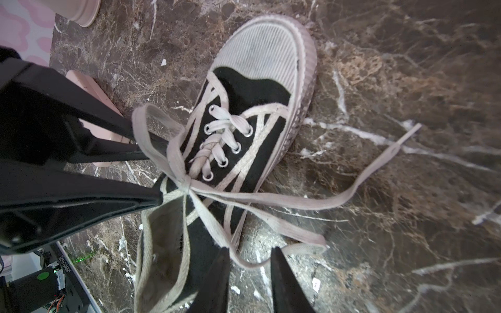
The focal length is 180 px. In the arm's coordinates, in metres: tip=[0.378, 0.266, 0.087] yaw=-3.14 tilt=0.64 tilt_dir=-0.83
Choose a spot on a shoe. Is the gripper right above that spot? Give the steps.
Shoe: pixel (225, 151)
Where the gripper would land: (285, 214)
Error right in the image ≈ -0.037 m
Error up in the image ≈ 0.054 m
Image right, in the arm's axes = (cos(yaw), sin(yaw)) = (cos(-3.14), sin(-3.14)) = (-1.000, -0.002)
Image up, in the arm's axes = (-sin(yaw), cos(yaw)) = (0.002, -1.000)
Move = error right × image right + error up × image up = -0.037 × (-1.000, -0.002) + 0.054 × (0.002, -1.000) = (0.037, -0.054) m
Target = tip + move = (0.378, 0.266) + (0.037, -0.054) = (0.415, 0.212) m
Distance to move = √(0.037² + (-0.054)²) = 0.065 m
Lined up (within 0.02 m)? 0.065 ≥ 0.02, so no
